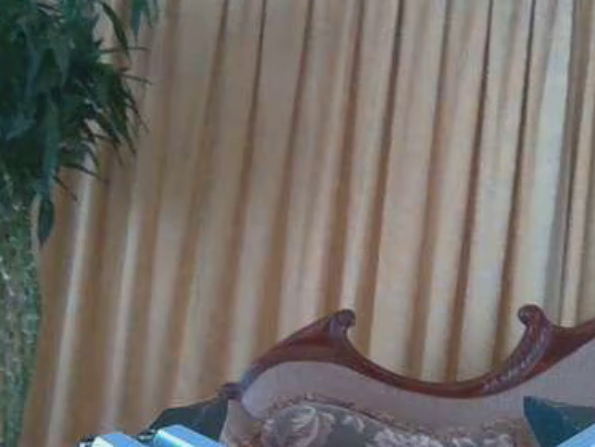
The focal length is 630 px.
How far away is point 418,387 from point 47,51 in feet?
4.557

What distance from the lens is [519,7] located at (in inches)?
93.13

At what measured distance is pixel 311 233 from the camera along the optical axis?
238.2 centimetres

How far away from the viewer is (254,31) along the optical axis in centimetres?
246.0

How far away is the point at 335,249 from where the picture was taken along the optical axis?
7.811ft

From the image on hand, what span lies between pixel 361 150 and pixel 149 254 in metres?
0.894

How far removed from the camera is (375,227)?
2.390 m

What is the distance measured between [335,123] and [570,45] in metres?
0.926

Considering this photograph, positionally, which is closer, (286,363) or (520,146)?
(286,363)

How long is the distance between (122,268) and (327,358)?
0.982 metres

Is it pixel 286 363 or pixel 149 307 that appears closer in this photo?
pixel 286 363

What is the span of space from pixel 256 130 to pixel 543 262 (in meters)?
1.182

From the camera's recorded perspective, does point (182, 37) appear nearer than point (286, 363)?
No

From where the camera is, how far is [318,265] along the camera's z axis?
2.364m

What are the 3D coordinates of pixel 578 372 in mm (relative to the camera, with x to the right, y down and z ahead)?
(813, 431, 1739)

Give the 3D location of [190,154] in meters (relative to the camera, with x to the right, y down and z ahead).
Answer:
(-0.401, -0.261, 2.447)

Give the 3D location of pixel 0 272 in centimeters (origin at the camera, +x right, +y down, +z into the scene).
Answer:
(-81.6, 13.7, 179.1)

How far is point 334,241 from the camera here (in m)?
2.381

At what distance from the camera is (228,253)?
2.416m

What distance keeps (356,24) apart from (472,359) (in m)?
1.341

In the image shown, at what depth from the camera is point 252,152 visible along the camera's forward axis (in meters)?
2.431
